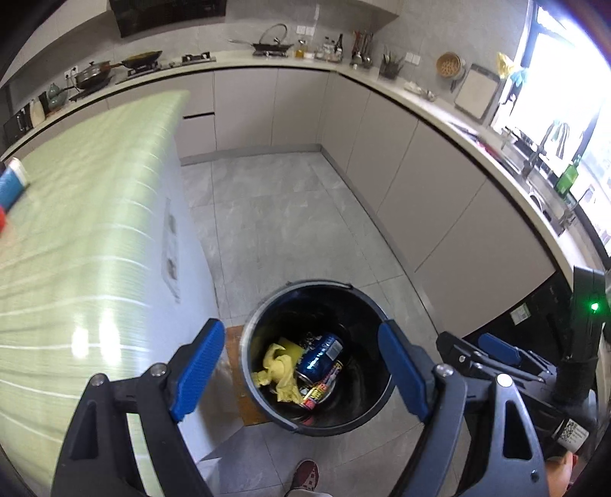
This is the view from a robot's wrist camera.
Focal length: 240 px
what depth is point x=219, y=233 at
No need to be exact.
Answer: approximately 127 centimeters
Which is the far one, the red-yellow wrapper at x=319, y=389 or the black round trash bin at x=366, y=306?
Answer: the red-yellow wrapper
What distance is point x=291, y=379 from the camera at? No need to be exact.
Answer: approximately 41 centimeters
What's the camera's distance to the crumpled yellow cloth at x=280, y=373? No need to be exact.
Answer: approximately 41 centimeters
What is the depth value of point x=346, y=63? No need to be exact.
Answer: approximately 154 centimeters
Is the blue can at x=319, y=355 at less than 20 centimeters from the camera? (Y/N)
Answer: N
the depth at point x=489, y=225? No need to be exact.
Answer: approximately 67 centimeters
I'm trying to figure out if point x=375, y=284 or point x=346, y=128 is closer to the camera. Which?
Answer: point x=375, y=284
